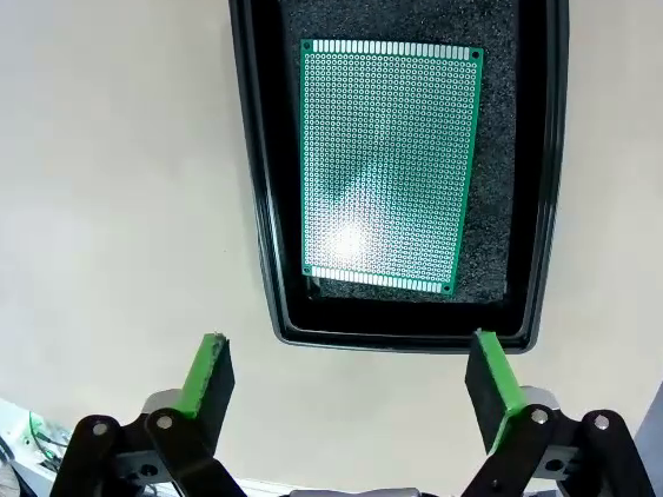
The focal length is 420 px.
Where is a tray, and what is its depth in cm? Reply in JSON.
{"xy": [262, 145], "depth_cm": 18.9}
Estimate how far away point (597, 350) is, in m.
0.226
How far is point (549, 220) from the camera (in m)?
0.172
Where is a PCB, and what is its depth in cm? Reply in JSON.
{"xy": [389, 161], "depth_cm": 19.5}
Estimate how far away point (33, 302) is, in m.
0.311
